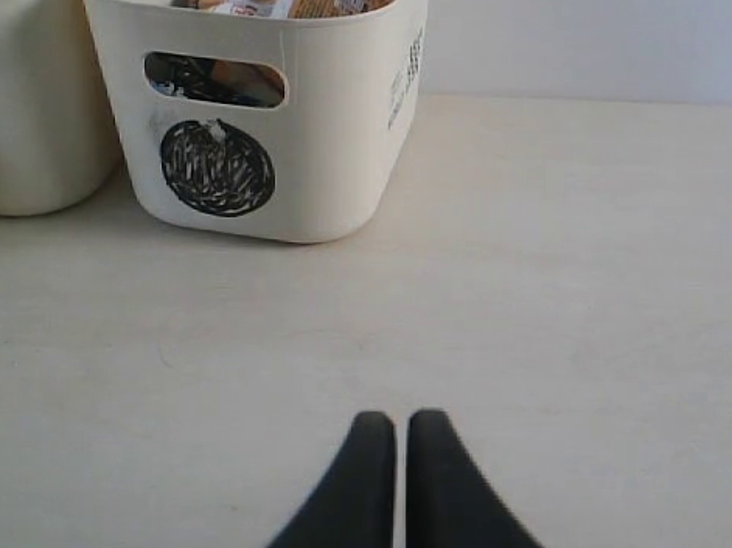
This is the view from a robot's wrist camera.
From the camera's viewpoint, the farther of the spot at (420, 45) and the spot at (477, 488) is the spot at (420, 45).
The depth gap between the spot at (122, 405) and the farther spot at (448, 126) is 239 mm.
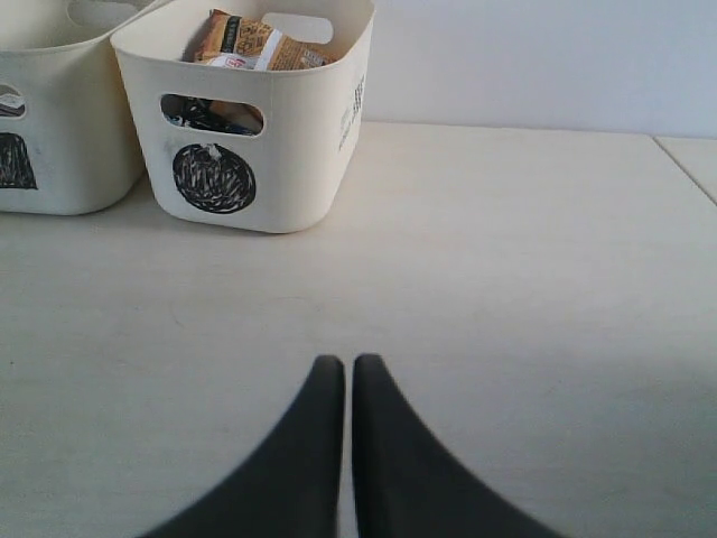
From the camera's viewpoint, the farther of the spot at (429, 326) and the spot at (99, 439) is the spot at (429, 326).
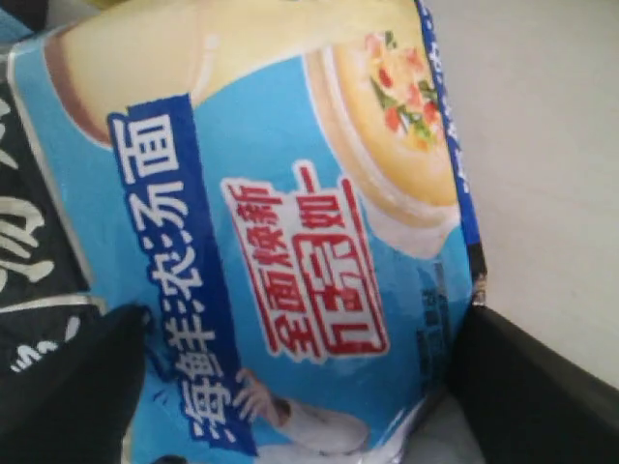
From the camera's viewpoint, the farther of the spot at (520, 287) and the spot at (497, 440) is the spot at (520, 287).
